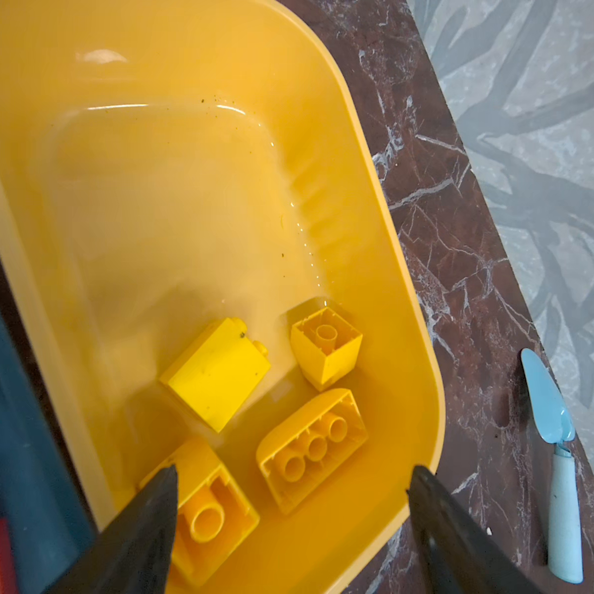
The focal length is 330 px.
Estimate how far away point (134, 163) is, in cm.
17.6
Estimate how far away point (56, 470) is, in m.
0.093
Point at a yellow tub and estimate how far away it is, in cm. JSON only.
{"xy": [161, 134], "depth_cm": 18.6}
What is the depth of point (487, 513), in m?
0.290
